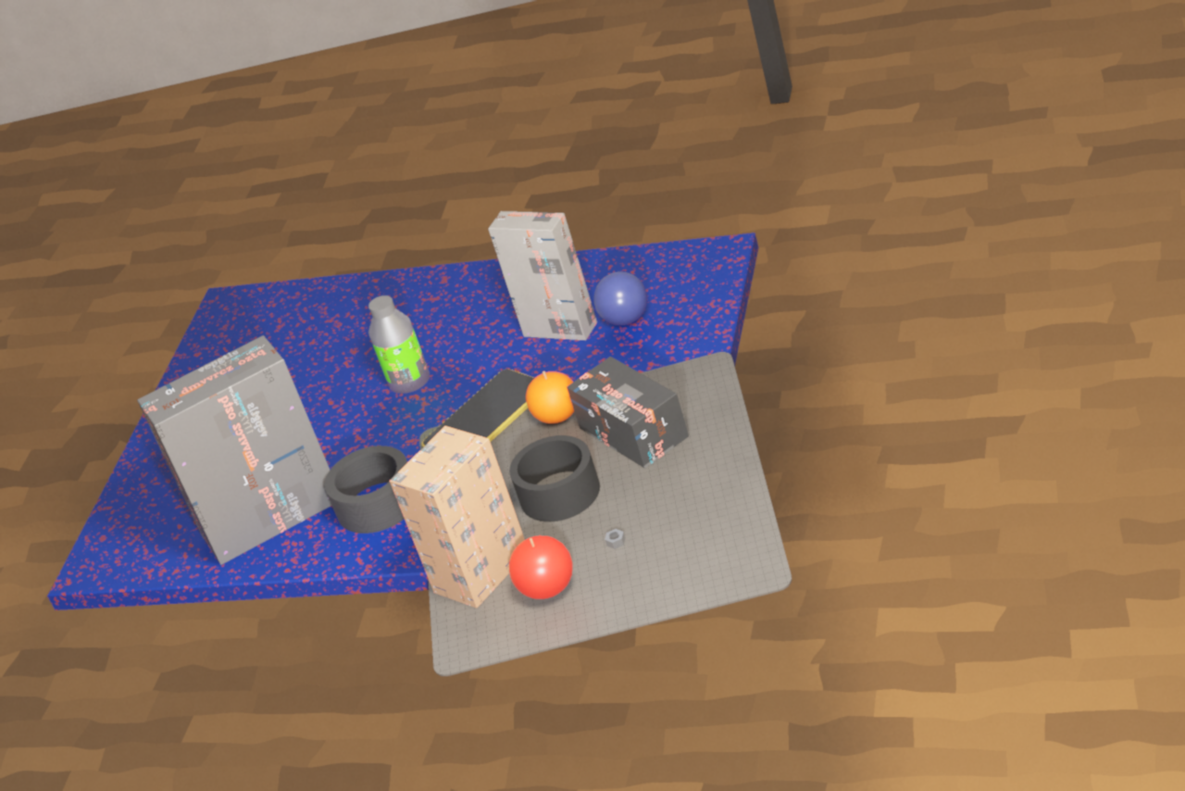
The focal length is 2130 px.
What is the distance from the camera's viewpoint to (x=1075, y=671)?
2.86 metres

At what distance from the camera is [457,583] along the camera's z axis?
7.576 feet

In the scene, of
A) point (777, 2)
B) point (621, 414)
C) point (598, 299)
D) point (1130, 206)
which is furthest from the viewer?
point (777, 2)

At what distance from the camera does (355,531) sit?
247.7 cm

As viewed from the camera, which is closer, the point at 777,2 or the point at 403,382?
the point at 403,382

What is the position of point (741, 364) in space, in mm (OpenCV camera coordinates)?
(249, -52, 3569)

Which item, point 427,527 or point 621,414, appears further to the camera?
point 621,414

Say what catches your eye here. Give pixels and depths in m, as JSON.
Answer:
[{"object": "box", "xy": [628, 411], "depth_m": 2.419}]

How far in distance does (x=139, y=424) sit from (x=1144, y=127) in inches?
77.67

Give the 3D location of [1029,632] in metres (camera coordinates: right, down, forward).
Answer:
(0.603, 0.326, 2.934)

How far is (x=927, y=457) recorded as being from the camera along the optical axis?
3271 mm

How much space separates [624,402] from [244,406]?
0.43m

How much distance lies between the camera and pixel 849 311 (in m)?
3.61

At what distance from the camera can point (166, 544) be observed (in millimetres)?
2551

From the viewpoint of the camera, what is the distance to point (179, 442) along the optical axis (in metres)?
2.39

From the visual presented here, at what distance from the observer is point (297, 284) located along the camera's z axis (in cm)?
293.9

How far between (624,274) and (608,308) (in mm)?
48

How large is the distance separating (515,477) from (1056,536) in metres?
1.01
